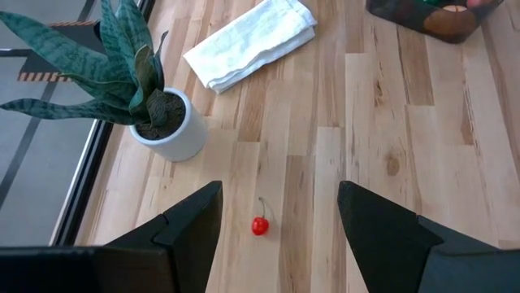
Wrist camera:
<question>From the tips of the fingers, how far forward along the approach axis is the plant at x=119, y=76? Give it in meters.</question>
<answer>About 0.229m</answer>
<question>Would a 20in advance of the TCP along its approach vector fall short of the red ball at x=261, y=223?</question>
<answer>Nope</answer>
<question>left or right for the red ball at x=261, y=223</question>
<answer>Left</answer>
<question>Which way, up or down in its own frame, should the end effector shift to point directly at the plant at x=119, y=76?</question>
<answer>Up</answer>
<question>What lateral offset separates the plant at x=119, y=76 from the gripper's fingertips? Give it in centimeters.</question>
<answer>Left 18.2cm</answer>
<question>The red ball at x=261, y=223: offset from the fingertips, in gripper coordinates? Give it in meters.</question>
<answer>Left 0.012m; down 0.162m; forward 0.206m</answer>
